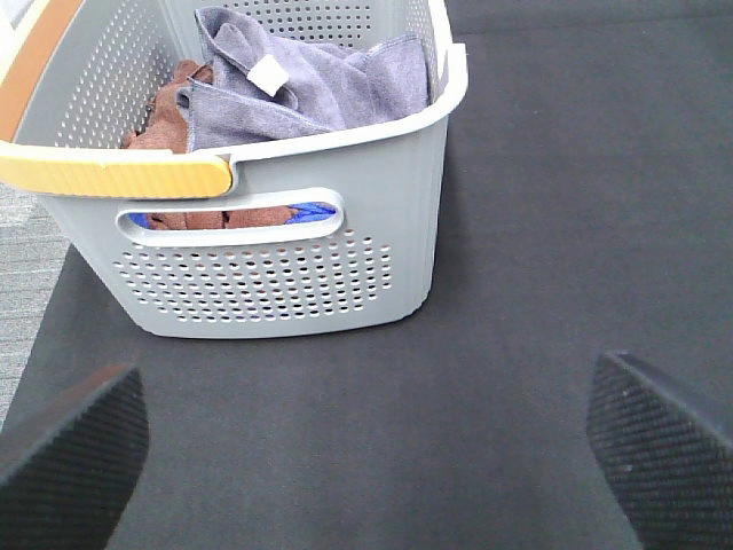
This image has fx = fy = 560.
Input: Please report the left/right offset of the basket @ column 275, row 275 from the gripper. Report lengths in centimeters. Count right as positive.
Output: -5.1
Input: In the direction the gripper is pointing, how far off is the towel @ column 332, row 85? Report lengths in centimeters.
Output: 39.4
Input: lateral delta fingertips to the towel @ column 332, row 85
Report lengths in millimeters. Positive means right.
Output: -21
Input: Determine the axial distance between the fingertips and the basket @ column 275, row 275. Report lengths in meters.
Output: 0.216
